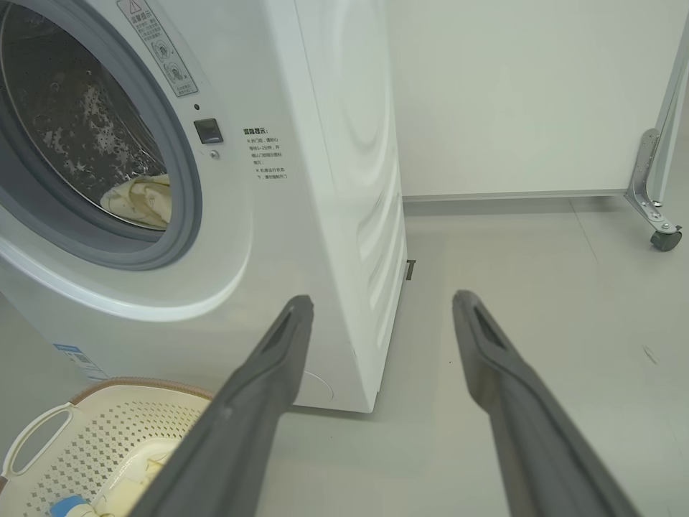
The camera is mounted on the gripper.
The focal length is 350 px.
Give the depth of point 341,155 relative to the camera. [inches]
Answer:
Roughly 15.6 in.
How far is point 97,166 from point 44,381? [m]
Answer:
Estimated: 0.548 m.
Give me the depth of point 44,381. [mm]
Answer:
About 809 mm.
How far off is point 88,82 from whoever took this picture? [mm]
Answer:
Around 541 mm.
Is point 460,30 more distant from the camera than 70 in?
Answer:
no
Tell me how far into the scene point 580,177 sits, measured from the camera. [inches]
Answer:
34.0 in.
